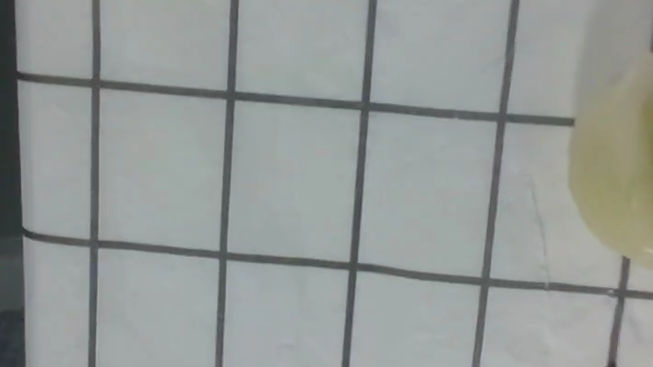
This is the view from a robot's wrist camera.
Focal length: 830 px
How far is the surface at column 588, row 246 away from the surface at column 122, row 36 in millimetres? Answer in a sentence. My estimate is 149 mm.
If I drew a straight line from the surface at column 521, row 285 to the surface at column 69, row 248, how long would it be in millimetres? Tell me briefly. Roughly 137 mm.
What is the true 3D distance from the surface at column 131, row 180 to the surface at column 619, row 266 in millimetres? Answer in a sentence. The distance is about 146 mm.
